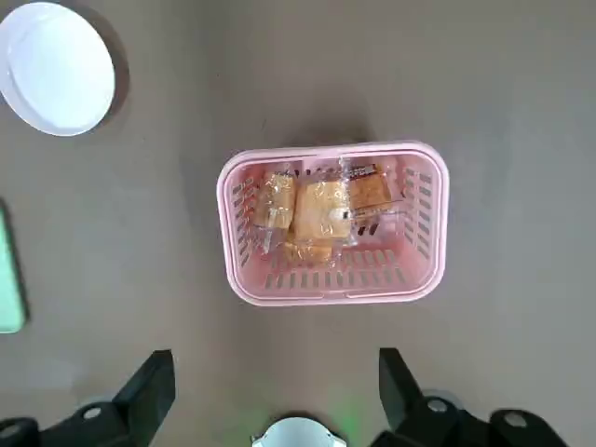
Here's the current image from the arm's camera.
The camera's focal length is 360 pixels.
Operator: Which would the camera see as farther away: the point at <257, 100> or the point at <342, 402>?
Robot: The point at <342, 402>.
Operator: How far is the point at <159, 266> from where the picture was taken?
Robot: 63.3 centimetres.
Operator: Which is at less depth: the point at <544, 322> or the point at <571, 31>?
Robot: The point at <571, 31>.
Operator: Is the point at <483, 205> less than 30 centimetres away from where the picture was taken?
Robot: No.
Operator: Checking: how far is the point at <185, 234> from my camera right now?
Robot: 61.4 centimetres.
